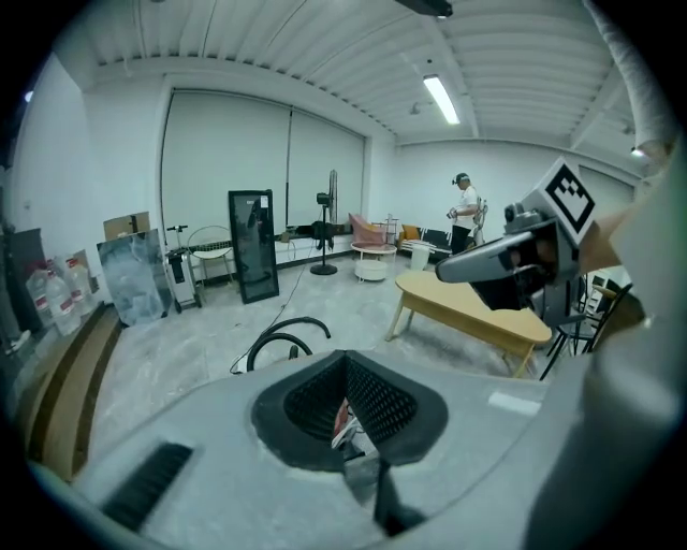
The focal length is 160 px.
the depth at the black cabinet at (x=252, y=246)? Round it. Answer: 1.4 m or so.
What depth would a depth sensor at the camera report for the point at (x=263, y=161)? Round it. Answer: Depth: 2.0 m.
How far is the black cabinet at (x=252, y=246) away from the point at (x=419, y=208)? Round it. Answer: Around 3.6 m, point to point.
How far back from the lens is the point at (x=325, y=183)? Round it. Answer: Somewhere near 2.8 m.
